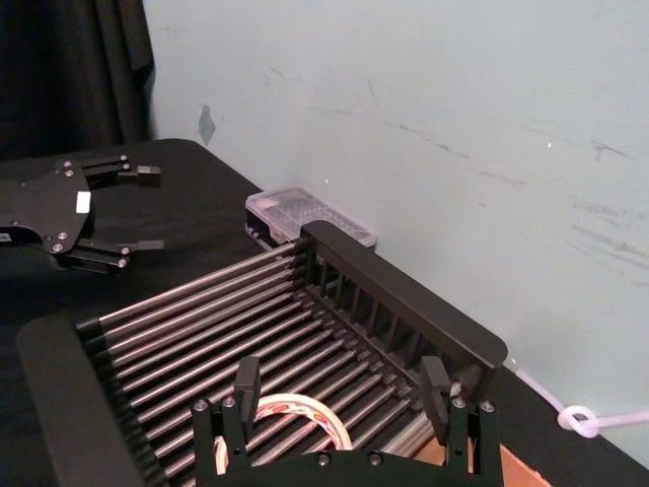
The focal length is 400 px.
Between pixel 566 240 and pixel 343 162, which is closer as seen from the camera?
pixel 566 240

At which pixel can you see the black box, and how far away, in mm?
[406,305], 314 mm

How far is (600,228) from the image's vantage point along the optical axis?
0.927ft

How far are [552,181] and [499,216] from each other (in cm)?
5.4

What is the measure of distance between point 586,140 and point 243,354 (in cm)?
31.7

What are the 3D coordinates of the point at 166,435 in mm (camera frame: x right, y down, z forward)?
(-118, 138, 293)

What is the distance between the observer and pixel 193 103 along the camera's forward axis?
76.7 centimetres

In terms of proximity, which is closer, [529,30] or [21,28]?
[529,30]

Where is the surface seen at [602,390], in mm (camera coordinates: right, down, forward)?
(221, 113, 317)

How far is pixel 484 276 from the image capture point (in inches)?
14.72

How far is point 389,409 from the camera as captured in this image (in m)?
0.329

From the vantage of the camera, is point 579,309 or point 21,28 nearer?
point 579,309

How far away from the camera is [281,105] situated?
54.4 centimetres

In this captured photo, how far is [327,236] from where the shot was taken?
0.384m

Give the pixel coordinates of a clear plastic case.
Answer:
(305, 208)

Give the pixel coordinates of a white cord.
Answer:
[578,416]

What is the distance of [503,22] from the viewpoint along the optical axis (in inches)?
11.54

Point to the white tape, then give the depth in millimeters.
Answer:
(305, 407), 304 millimeters

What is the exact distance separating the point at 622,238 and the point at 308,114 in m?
0.364

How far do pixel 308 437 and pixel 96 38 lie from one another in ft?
2.885

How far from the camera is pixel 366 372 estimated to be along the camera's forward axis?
36.1 centimetres
